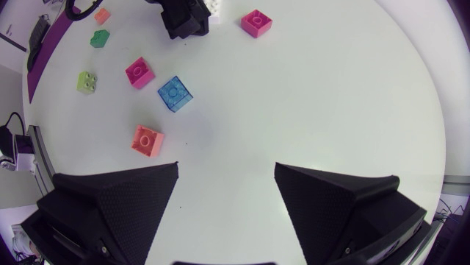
How wide is the blue brick seen at (175, 95) where the fingers would close on it?
A) 1.9 in B) 1.1 in
B)
